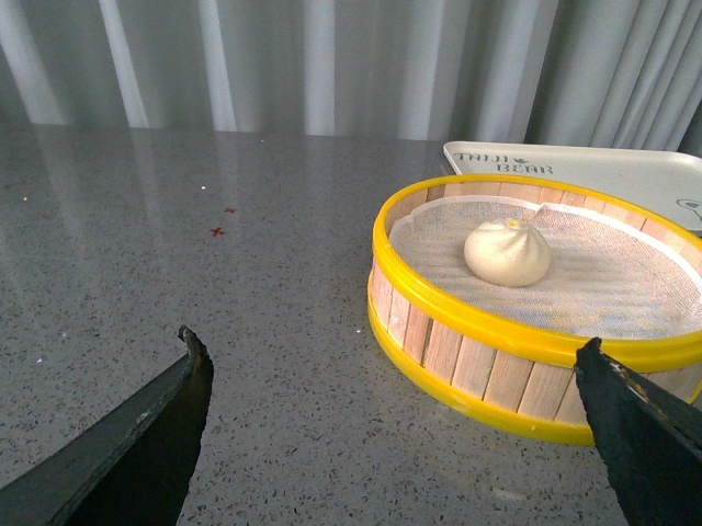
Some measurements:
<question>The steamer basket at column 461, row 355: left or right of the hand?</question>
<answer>right</answer>
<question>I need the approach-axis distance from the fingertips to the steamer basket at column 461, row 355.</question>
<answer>approx. 9.4 centimetres</answer>
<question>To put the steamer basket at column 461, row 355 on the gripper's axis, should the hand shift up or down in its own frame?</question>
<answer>down</answer>
